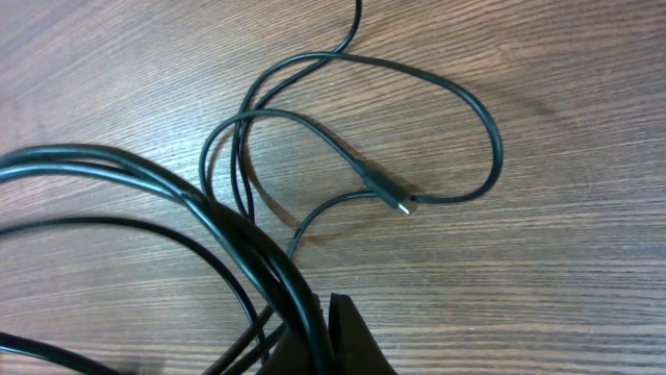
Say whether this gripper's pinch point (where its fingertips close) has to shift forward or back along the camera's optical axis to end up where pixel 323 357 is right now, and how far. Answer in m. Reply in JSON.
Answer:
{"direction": "back", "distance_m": 0.032}

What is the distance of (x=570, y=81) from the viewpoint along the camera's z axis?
0.494 feet

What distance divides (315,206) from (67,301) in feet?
0.805

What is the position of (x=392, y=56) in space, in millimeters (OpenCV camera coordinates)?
(34, -70, 181)

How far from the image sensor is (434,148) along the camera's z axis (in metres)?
0.172

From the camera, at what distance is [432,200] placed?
0.565ft

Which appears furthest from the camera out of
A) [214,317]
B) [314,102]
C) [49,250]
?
[49,250]

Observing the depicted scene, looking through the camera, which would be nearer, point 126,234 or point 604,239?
point 604,239

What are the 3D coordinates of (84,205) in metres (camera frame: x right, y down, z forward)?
(-0.202, 0.016, 0.275)

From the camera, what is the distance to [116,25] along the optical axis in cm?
26.6

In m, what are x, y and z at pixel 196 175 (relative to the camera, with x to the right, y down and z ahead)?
(-0.091, -0.007, 0.231)

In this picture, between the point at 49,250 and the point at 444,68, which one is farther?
the point at 49,250

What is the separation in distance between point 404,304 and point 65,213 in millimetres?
289

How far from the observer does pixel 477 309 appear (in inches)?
6.45

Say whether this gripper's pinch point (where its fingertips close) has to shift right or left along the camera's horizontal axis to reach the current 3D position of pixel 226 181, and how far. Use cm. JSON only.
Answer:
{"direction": "left", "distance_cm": 6.7}

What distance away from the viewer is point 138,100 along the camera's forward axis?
9.99 inches

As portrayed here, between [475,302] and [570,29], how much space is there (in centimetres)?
13.4

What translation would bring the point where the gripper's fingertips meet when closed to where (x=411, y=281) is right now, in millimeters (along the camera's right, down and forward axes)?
(43, 15, 81)

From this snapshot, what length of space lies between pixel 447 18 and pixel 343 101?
0.068m

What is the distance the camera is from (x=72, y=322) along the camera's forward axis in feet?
0.915

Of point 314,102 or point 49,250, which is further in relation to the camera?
point 49,250

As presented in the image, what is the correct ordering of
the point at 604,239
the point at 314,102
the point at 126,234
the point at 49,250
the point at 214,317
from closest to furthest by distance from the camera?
the point at 604,239 < the point at 314,102 < the point at 214,317 < the point at 126,234 < the point at 49,250

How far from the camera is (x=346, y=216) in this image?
7.47 inches

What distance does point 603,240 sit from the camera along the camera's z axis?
0.476 ft

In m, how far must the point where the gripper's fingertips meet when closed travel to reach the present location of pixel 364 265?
0.093

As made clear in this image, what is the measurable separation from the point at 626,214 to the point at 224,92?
0.225 m

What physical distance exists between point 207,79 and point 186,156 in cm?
5.5
